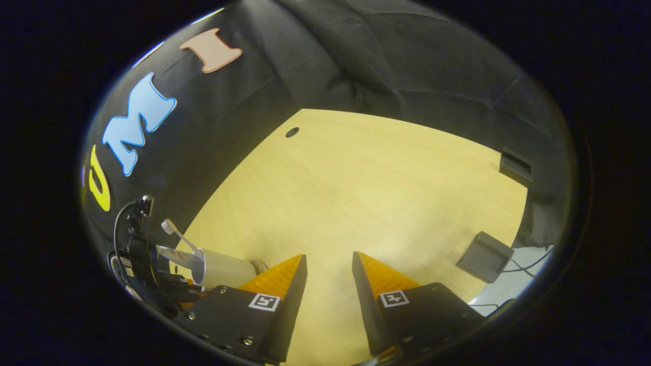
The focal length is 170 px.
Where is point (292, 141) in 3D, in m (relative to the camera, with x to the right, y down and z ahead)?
(-0.083, -0.195, 0.469)

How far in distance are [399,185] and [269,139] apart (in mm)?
509

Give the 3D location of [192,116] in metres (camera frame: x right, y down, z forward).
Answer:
(-0.432, -0.317, 0.368)

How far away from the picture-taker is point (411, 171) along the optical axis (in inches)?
9.40

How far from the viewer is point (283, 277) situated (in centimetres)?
10.5

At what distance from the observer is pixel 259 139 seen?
0.59 m

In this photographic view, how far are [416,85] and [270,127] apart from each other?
0.55 m

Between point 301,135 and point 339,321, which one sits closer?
point 339,321

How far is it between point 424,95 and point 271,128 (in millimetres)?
569

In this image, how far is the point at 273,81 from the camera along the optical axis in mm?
457

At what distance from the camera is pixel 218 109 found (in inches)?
16.42

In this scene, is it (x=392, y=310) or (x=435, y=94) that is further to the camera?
(x=435, y=94)

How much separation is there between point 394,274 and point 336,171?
9.76 inches

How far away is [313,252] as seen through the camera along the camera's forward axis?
243 mm

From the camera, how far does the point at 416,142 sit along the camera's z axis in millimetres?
262

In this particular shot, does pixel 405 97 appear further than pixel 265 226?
Yes

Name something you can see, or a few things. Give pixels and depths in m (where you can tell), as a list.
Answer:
- dark box (484, 256)
- desktop (366, 193): 0.258 m
- cup (224, 269): 0.199 m
- coaster (260, 265): 0.270 m
- toothbrush (175, 235)

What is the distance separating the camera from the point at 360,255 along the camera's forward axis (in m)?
0.14
